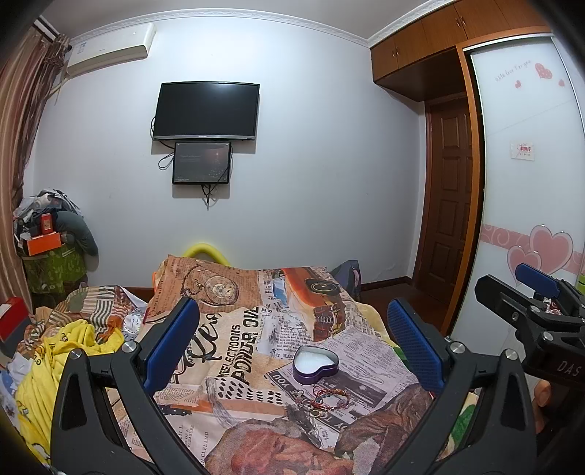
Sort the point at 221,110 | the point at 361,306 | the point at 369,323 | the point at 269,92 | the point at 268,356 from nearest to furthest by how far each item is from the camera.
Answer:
the point at 268,356, the point at 369,323, the point at 361,306, the point at 221,110, the point at 269,92

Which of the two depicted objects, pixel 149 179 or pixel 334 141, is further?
pixel 334 141

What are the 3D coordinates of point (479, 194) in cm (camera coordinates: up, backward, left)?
(23.0, -91.3, -103.7)

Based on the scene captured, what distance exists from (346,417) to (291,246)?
149.3cm

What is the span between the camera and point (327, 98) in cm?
158.7

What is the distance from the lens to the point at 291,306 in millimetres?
780

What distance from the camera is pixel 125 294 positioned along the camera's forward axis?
0.833m

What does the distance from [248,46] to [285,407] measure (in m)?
2.084

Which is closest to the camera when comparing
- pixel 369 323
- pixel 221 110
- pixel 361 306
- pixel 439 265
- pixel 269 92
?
pixel 369 323

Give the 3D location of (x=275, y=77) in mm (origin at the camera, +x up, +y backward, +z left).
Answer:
(1228, -1425, 136)

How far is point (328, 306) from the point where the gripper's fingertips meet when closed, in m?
0.694

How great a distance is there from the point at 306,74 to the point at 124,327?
2.005 metres

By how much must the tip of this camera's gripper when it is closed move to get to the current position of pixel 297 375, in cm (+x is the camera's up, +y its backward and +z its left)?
(-24.8, -26.0, -0.9)

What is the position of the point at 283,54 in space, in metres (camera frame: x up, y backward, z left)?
(1.473, -1.388, 0.083)

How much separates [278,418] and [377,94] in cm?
233.7

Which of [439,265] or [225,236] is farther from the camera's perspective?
[439,265]

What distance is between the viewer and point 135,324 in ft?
1.901

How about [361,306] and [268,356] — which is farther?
[361,306]

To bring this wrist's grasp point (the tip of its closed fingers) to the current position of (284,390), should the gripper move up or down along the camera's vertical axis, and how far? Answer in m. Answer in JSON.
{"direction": "down", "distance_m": 0.265}

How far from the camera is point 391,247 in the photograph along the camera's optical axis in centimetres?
212.3

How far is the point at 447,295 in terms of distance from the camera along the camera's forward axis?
171.3 centimetres

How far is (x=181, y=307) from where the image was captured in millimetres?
94

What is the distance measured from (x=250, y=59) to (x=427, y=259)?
2.450 metres

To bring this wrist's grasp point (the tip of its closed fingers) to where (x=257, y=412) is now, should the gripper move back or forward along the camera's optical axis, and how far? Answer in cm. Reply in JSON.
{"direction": "forward", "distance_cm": 14.0}

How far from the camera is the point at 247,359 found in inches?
16.47

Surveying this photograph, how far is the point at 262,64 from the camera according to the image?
136.5 cm

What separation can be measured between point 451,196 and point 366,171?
2.870 ft
